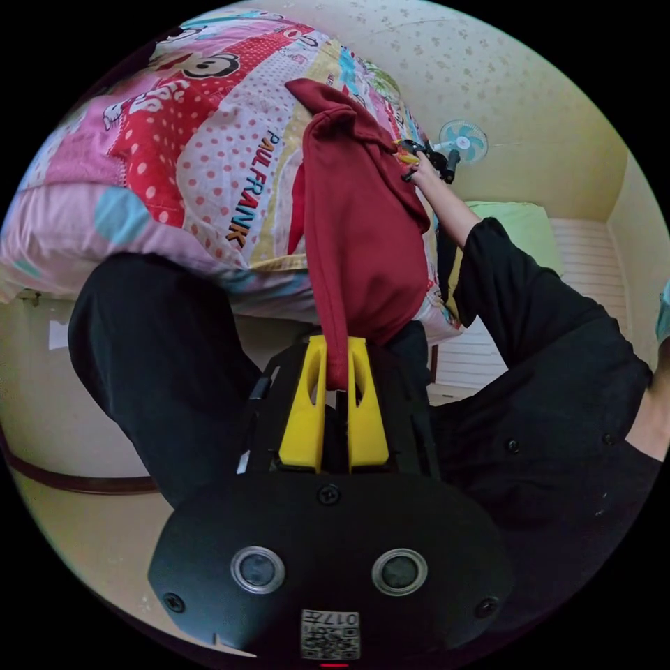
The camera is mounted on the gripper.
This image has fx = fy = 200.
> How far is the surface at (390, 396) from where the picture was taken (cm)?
8.3 centimetres
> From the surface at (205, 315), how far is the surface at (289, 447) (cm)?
19.2 centimetres
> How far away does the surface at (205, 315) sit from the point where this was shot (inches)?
7.5 inches
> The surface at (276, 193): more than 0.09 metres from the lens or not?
Yes
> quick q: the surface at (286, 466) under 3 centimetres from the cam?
No
